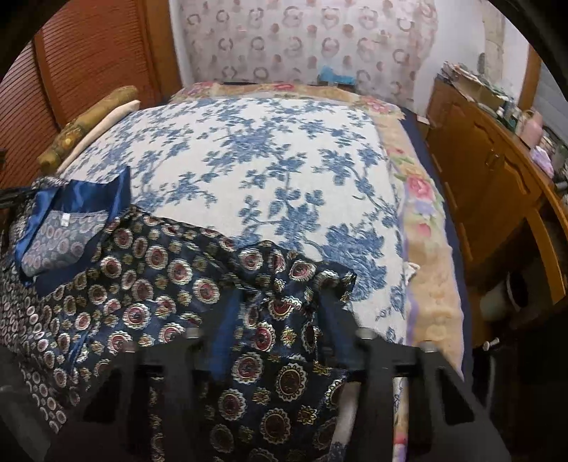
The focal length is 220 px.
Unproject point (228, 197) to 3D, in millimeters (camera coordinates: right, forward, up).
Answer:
(-43, 185, 33)

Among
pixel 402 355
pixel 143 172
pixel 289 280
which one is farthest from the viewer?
pixel 143 172

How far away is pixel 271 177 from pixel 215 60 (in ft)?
7.403

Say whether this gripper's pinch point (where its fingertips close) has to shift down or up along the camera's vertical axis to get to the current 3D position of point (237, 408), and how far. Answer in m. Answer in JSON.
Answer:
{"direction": "down", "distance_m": 0.044}

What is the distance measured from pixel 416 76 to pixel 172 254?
7.278ft

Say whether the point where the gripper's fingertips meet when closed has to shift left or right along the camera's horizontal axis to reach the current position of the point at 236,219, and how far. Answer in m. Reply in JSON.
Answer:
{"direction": "left", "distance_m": 0.033}

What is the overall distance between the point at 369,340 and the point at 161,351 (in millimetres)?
76

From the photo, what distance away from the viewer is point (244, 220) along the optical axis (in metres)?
0.169

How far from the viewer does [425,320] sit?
0.345 metres

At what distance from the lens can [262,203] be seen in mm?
179

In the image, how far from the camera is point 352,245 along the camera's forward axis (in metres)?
0.152

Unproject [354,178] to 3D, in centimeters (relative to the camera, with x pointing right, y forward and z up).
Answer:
(7.3, 19.6, 5.4)

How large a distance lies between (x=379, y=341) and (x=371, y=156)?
208 mm

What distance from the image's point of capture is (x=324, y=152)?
221mm

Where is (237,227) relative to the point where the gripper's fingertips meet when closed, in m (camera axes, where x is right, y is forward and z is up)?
(-0.032, 0.036, 0.042)

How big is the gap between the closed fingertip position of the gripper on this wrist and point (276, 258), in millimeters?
23

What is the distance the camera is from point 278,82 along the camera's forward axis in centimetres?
170.3

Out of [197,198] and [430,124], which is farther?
[430,124]

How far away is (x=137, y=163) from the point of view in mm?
235

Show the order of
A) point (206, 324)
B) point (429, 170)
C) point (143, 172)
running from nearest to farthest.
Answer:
point (206, 324)
point (143, 172)
point (429, 170)

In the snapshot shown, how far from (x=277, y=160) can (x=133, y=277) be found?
0.556 feet

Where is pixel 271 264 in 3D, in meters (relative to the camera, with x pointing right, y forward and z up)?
(-0.004, 0.131, -0.017)

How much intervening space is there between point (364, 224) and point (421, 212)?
0.503m

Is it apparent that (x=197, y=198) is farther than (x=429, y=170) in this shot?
No

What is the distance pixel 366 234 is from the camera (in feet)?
0.513

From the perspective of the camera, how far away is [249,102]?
32.0 centimetres

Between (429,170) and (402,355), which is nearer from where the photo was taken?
(402,355)
